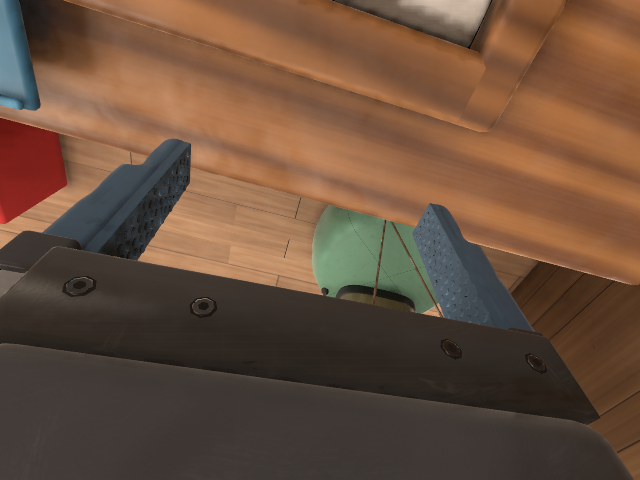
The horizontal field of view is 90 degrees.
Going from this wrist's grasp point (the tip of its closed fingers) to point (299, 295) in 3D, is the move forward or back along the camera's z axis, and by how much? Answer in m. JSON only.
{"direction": "back", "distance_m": 0.084}

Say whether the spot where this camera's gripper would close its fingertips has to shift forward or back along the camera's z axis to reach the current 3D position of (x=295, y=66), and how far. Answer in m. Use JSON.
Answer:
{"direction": "forward", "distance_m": 0.082}

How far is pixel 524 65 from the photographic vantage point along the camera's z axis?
228 mm

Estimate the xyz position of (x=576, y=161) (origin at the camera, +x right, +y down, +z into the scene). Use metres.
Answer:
(0.242, -0.074, 0.301)

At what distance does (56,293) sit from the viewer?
0.053 meters

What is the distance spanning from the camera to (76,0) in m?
0.216

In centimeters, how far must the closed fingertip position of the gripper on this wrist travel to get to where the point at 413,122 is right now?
18.0

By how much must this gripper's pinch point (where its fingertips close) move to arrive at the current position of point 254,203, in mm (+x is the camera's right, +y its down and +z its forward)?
(-240, -114, 1038)

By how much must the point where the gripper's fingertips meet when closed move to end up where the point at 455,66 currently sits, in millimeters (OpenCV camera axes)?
(101, -102, 79)

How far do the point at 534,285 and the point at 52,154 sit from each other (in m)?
1.825

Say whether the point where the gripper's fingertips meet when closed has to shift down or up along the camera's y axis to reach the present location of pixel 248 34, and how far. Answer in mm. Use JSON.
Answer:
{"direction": "up", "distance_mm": 121}

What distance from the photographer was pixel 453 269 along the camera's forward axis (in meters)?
0.124

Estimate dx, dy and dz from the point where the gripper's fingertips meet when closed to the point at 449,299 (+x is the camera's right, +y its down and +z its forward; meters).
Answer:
(0.053, 0.045, -0.029)

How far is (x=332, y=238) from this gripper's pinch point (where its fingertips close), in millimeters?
873

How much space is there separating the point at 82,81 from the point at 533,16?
0.351m

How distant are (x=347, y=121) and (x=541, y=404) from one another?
0.868 ft

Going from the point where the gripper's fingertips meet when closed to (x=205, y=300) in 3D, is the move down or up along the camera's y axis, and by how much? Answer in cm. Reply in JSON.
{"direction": "down", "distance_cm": 3.4}

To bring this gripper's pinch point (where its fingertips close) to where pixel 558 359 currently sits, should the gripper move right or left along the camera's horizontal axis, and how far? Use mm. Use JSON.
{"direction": "right", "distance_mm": 58}

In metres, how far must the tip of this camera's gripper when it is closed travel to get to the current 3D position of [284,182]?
0.178

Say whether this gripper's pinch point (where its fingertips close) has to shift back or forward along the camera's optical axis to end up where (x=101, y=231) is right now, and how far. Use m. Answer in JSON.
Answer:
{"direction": "back", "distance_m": 0.068}
